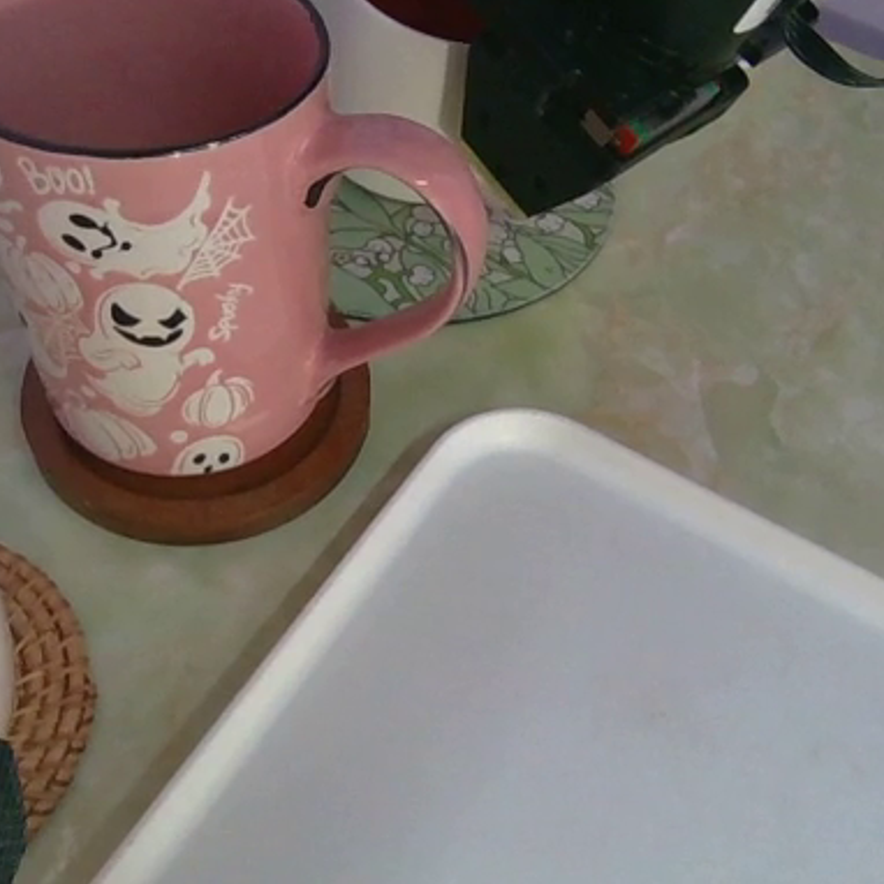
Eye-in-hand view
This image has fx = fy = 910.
Pointing the fingers straight at the glossy red-lined cup located at column 380, row 33 calls for a shift of 2.7 cm to the left and 4.6 cm up.
In this image, the smooth white tray located at column 630, row 660 sits on the gripper's right.
Measured left/right from the fingertips, the leaf-patterned round coaster located at column 519, row 267 sits 2.3 cm to the right.
